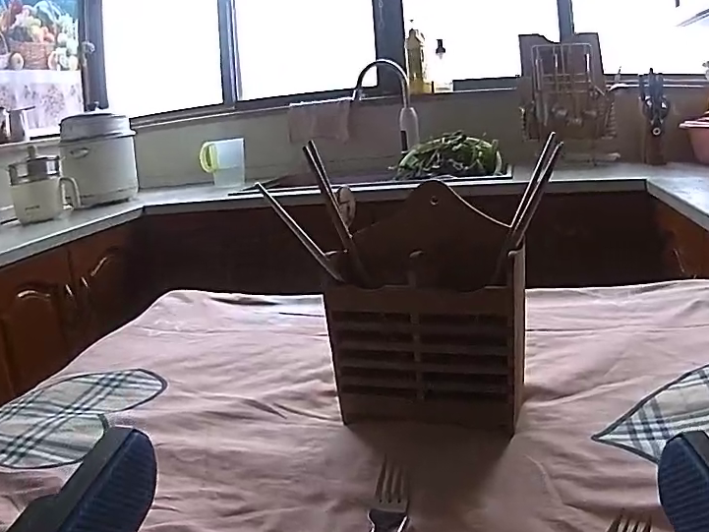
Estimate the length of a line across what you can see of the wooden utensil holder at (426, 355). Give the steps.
Actual size ~ 14.8 cm
Edges: (330, 343), (524, 343)
Apparent size = 524 - 330 = 194 px
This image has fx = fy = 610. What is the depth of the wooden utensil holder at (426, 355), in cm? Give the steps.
Distance = focal length * actual size / apparent size = 610 * 14.8 / 194 = 46.5 cm
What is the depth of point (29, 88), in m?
1.983
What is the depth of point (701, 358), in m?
0.512
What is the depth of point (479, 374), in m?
0.437
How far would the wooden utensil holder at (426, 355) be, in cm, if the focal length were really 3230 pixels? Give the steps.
Distance = focal length * actual size / apparent size = 3230 * 14.8 / 194 = 246.4 cm
